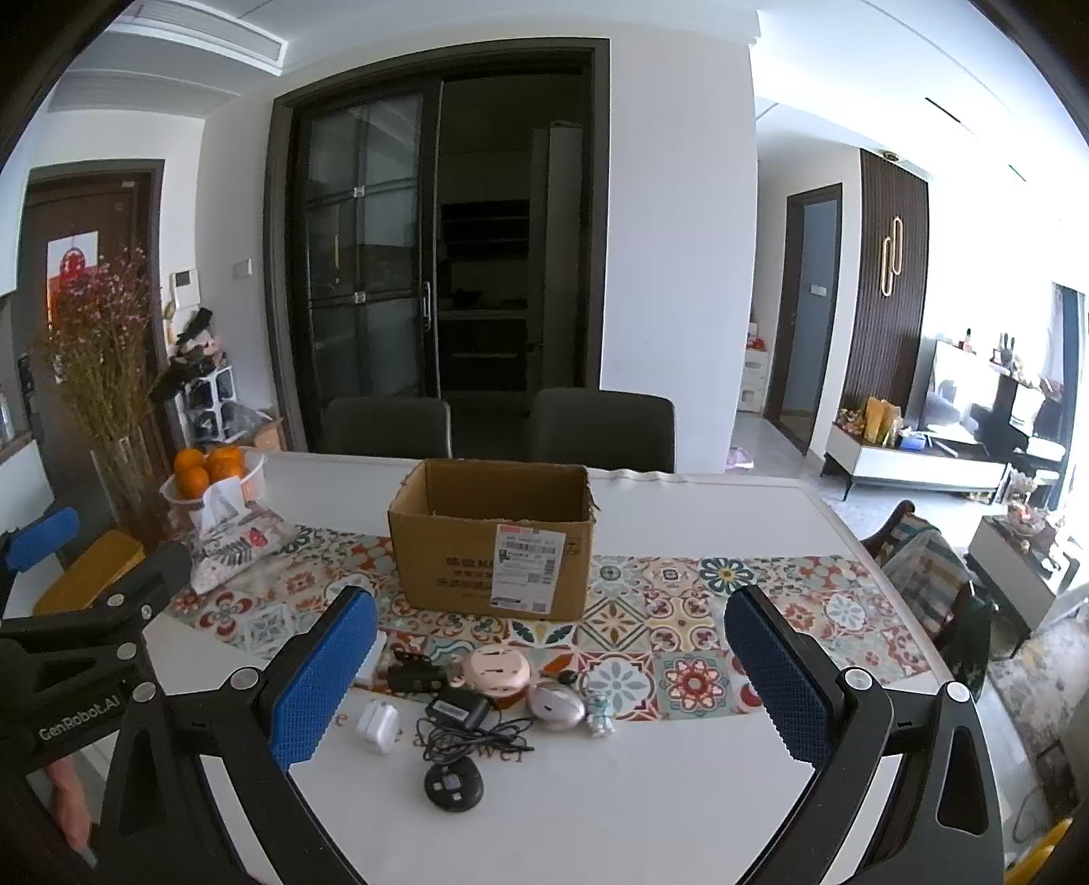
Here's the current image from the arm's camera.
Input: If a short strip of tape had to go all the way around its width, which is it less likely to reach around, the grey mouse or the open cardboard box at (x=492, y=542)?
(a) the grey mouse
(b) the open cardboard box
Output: (b) the open cardboard box
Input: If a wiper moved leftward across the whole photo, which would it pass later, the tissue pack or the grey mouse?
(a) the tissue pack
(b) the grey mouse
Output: (a) the tissue pack
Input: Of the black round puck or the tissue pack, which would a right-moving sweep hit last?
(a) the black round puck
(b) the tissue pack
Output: (a) the black round puck
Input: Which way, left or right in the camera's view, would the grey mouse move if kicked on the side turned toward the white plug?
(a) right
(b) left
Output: (a) right
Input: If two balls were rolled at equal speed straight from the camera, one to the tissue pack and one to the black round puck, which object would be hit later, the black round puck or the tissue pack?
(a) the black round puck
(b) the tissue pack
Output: (b) the tissue pack
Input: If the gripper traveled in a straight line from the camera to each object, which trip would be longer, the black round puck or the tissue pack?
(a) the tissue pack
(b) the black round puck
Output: (a) the tissue pack
